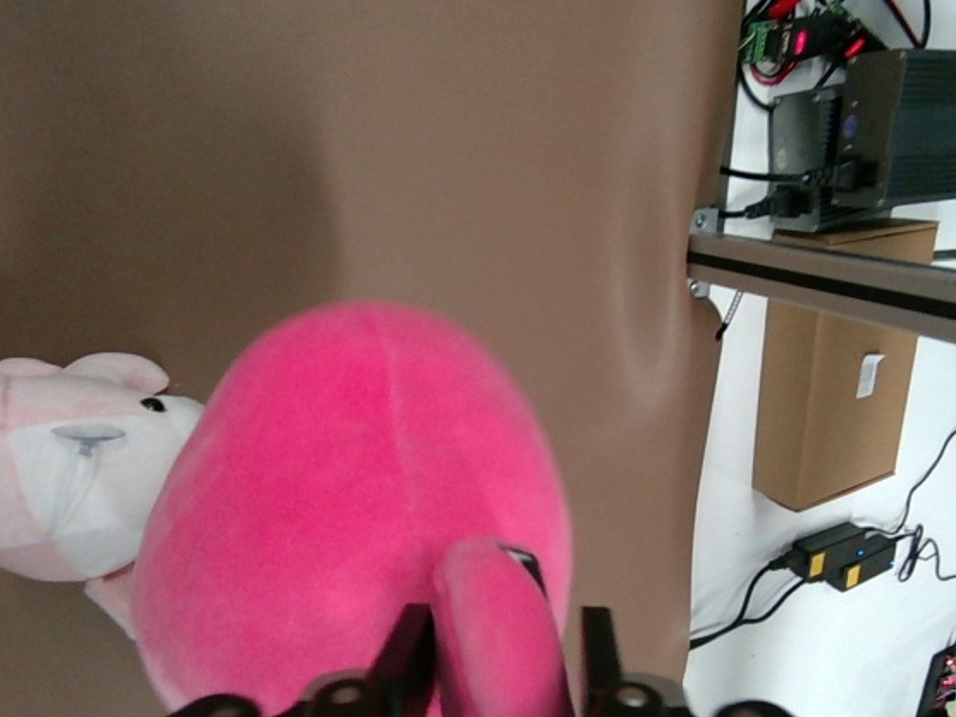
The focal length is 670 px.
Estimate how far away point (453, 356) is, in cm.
21.5
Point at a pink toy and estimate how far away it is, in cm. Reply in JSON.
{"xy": [360, 463], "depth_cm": 18.6}
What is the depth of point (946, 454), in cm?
97.8
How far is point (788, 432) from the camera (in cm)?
72.0
